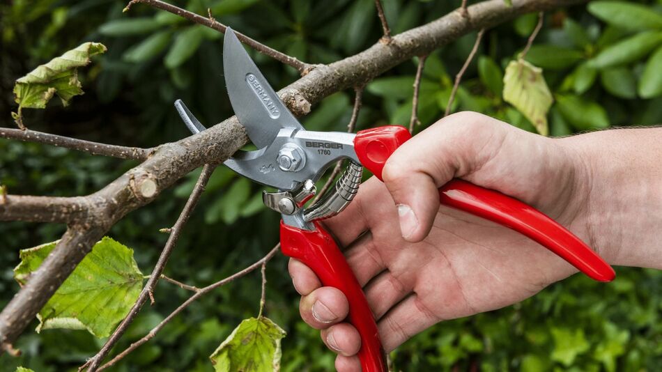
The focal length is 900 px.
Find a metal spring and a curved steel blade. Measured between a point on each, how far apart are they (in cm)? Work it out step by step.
Metal spring: at (336, 195), depth ≈ 46.8 cm
Curved steel blade: at (253, 95), depth ≈ 46.2 cm
Difference in the image plane ≈ 6.7 cm
Depth difference = 46.8 - 46.2 = 0.6 cm
Distance = √(difference in the image plane² + depth difference²) = √(6.7² + 0.6²) = 6.7 cm
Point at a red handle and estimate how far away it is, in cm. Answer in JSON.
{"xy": [488, 205], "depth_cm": 42.8}
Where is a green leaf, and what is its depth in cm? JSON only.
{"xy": [88, 288], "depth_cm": 44.5}
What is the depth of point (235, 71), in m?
0.467
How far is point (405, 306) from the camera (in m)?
0.568
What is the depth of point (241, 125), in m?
0.460
